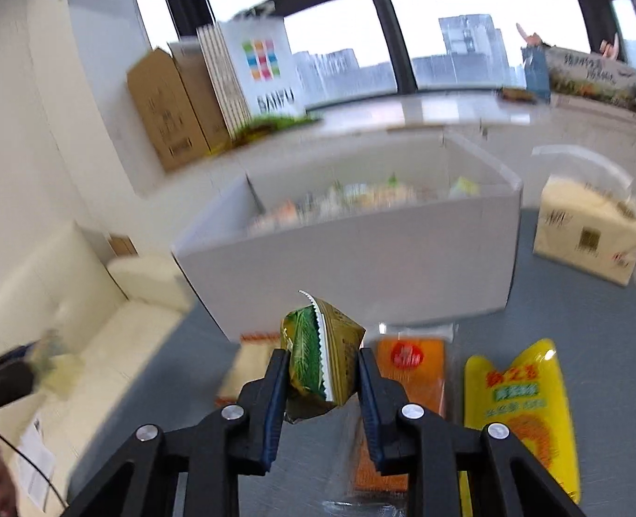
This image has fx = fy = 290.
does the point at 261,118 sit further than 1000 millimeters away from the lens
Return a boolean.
False
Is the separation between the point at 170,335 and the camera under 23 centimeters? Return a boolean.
False
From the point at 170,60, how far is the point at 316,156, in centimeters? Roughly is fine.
The direct distance between the point at 170,60 and the point at 316,156 works out to 60 centimeters.
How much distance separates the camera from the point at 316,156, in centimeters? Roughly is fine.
In camera coordinates, the point at 316,156 has a depth of 37 centimeters.
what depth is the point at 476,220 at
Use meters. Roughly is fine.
The point at 476,220 has a depth from the camera of 0.18 meters.
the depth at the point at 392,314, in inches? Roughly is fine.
From the lens, the point at 392,314 is about 9 inches away.
